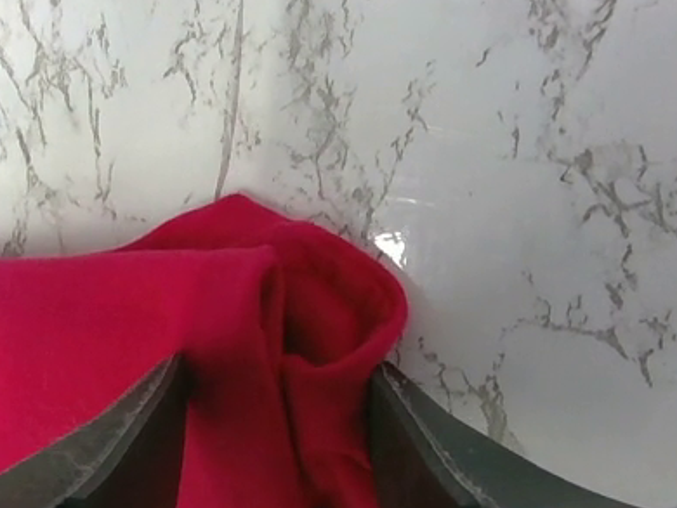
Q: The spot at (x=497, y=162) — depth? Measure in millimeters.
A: 139 millimetres from the camera.
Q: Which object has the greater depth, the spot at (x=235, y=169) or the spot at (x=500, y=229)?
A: The spot at (x=235, y=169) is the farther one.
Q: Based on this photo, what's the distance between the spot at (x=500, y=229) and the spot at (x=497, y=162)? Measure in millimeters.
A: That's roughly 14 millimetres.
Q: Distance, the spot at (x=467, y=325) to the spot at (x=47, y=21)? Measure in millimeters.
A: Around 139 millimetres.
